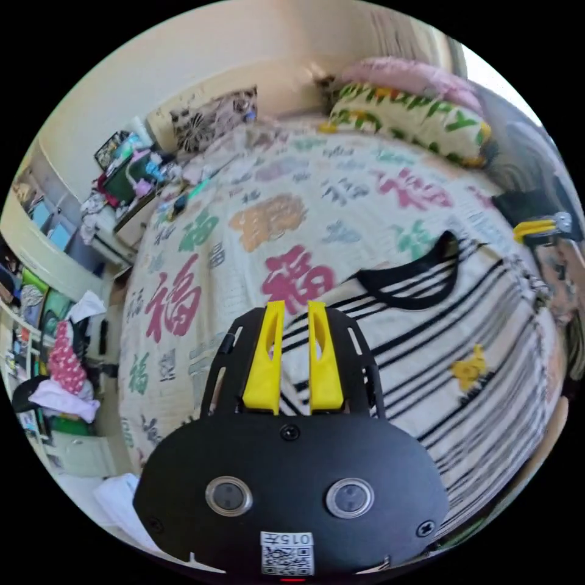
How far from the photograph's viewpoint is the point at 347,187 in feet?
1.300

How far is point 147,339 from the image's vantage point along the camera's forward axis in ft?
1.139

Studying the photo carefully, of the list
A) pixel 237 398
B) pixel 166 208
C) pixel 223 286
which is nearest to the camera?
pixel 237 398

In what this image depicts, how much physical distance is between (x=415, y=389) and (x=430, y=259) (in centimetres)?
22.9

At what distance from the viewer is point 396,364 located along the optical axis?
8.30 inches

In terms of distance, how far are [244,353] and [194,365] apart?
0.907 ft

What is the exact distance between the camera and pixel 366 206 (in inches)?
13.85

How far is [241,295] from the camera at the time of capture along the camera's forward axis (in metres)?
0.311

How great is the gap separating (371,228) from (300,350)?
0.280 meters

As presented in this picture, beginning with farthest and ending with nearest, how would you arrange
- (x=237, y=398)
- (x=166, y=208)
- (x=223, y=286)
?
1. (x=166, y=208)
2. (x=223, y=286)
3. (x=237, y=398)

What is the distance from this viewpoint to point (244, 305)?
0.989 ft

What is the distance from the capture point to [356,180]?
40.6 cm

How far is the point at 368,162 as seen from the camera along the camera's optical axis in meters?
0.443

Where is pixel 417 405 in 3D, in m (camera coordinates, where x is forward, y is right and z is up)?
(0.179, 0.176, -0.154)

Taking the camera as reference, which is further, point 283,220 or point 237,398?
point 283,220

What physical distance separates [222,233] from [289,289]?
247 millimetres

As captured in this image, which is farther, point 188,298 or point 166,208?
point 166,208

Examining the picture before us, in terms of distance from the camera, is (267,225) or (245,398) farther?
(267,225)

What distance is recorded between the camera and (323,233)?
34.4 centimetres

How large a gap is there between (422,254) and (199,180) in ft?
3.260

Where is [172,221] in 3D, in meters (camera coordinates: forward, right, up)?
(0.568, -0.512, 0.321)

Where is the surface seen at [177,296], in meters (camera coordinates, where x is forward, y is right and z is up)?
(0.378, -0.301, 0.004)

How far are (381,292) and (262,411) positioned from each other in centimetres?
25.4
